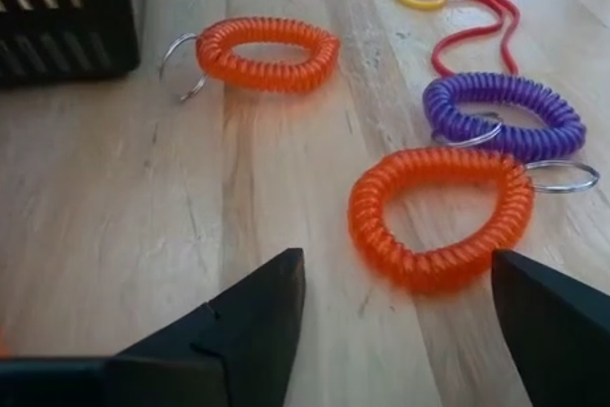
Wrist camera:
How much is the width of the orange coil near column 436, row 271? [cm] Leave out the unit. 5.0
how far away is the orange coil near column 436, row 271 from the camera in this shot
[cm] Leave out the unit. 10.9
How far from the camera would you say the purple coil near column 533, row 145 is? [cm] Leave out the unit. 14.0
